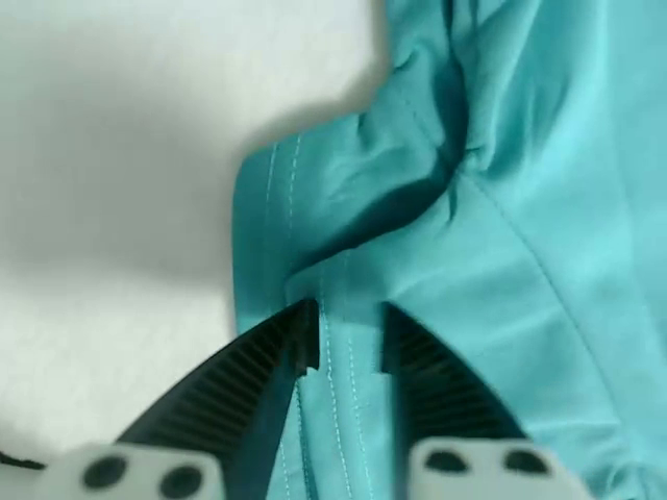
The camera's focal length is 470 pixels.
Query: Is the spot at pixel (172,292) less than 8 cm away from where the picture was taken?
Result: No.
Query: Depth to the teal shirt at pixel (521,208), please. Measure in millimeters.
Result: It's roughly 124 mm from the lens.
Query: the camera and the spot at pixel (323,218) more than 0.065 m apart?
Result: Yes.
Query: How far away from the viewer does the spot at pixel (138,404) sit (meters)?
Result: Around 0.135 m.
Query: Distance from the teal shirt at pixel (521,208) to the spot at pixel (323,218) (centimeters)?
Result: Somewhere around 5.2 cm.
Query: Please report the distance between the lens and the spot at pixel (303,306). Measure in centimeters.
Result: I'd say 12.2 cm.
